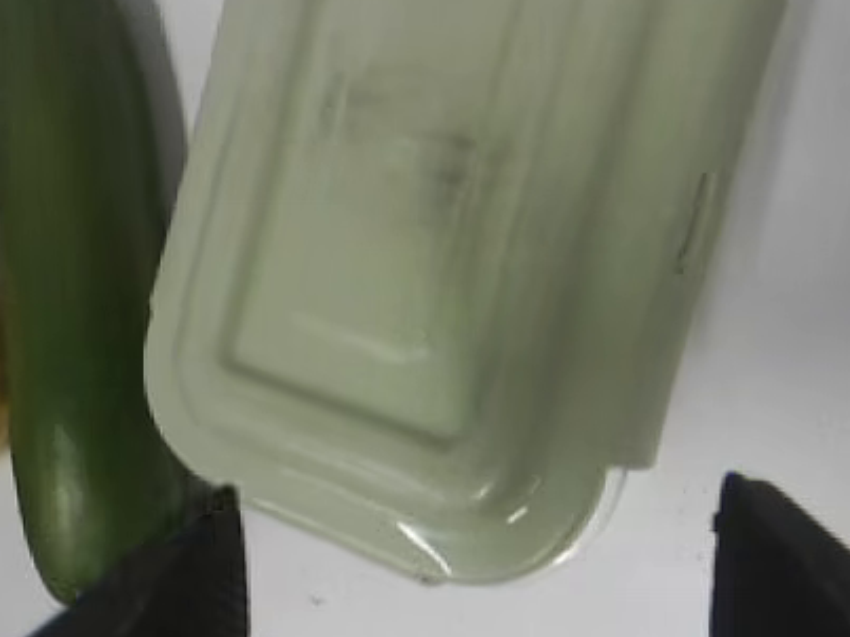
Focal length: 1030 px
(1) How far off is the cucumber seen at (68, 247) from whoever took this picture? [cm] Number only.
Solution: 25.8
(2) How far off is the lunch box seen at (439, 188) from whoever took this picture? [cm] Number only.
Solution: 19.0
(3) Is it a move to the right to line the TCP up with the cucumber seen at (68, 247)? Answer yes or no.
Solution: No.
